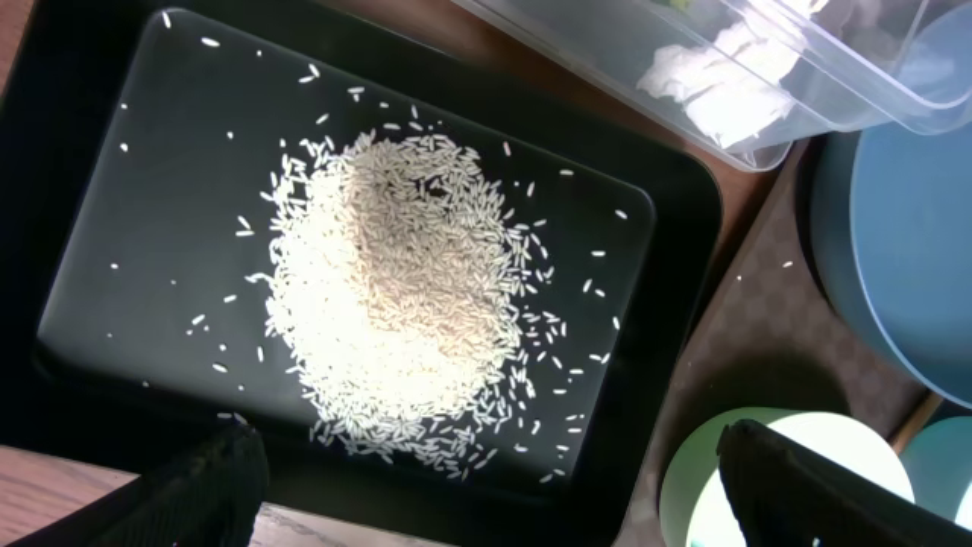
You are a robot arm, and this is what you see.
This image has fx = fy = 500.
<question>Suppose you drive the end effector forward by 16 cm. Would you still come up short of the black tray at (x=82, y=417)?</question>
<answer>No.</answer>
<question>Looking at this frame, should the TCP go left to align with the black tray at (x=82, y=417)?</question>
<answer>Yes.</answer>
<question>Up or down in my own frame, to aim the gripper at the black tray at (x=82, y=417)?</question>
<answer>Down.</answer>
